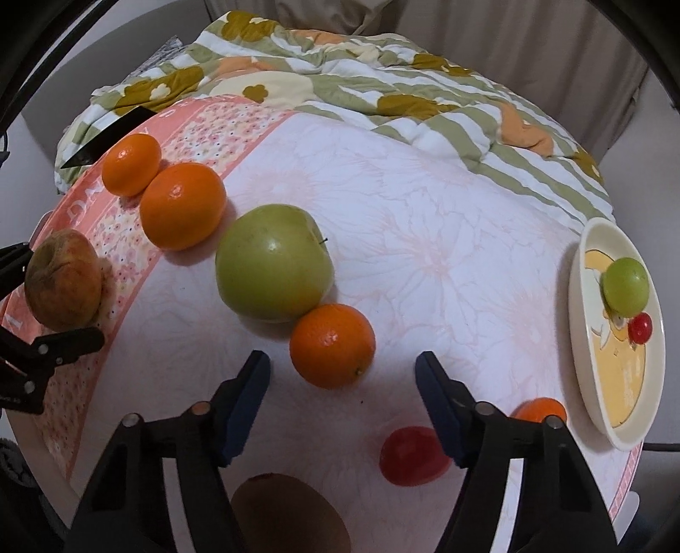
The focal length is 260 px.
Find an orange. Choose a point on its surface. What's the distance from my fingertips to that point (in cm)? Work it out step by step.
Where the fingertips would meet: pixel (343, 362), depth ≈ 12.9 cm
Orange: pixel (332, 346), depth ≈ 9.6 cm
Ahead = object depth - fingertip depth = 9.6 - 12.9 = -3.3 cm
Right of the fingertips ≈ -0.4 cm
Down from the fingertips ≈ -1.6 cm
Distance = √(ahead² + right² + down²) = √((-3.3)² + (-0.4)² + (-1.6)²) = 3.7 cm
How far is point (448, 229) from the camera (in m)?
0.156
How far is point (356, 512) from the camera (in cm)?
9.6
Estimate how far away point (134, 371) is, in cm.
11.6
